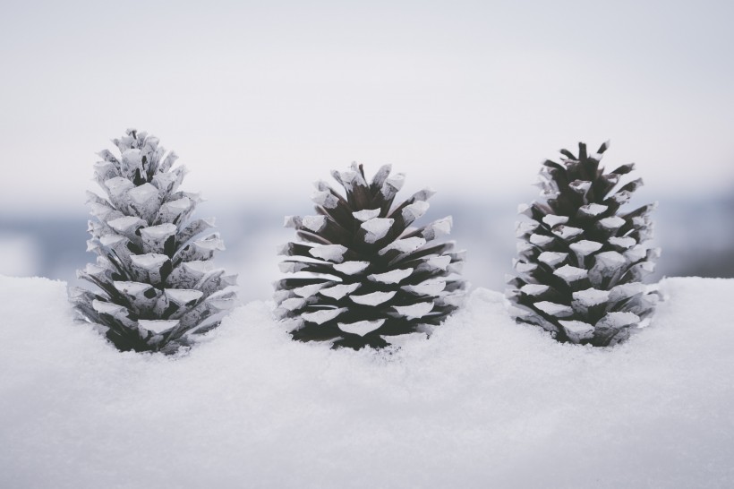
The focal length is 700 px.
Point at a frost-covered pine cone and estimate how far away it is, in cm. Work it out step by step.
Pixel: (150, 253)
Edge pixels: (129, 129), (165, 351)
Size in pixels = sqrt((165 - 129)^2 + (351 - 129)^2) = 225 px
Real size ≈ 8.2 cm
Distance = focal length * real size / size in pixels = 700 * 8.2 / 225 = 25.5 cm
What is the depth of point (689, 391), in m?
0.232
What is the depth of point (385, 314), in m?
0.254
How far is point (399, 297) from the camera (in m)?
0.257
